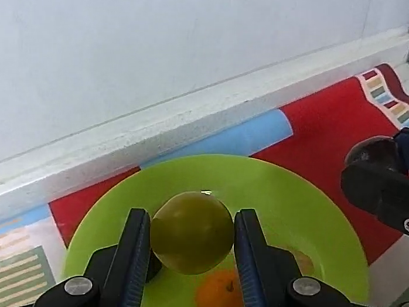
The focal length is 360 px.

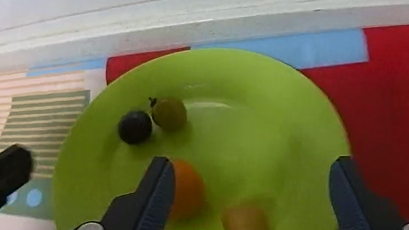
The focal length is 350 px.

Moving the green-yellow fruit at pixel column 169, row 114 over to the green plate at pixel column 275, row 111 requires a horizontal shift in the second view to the right.
